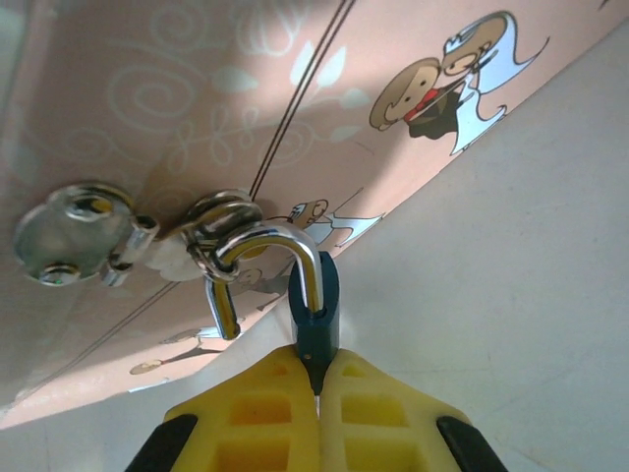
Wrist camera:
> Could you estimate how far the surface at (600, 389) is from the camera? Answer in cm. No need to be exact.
The depth is 7 cm.
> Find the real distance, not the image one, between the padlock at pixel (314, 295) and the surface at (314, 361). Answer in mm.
My estimate is 16 mm.
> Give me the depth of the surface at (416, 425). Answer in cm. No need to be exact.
Somewhere near 6 cm.
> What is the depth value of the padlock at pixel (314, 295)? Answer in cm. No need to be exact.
Roughly 8 cm.
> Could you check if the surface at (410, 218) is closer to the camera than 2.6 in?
No.
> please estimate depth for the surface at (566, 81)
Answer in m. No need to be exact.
Somewhere near 0.08 m.
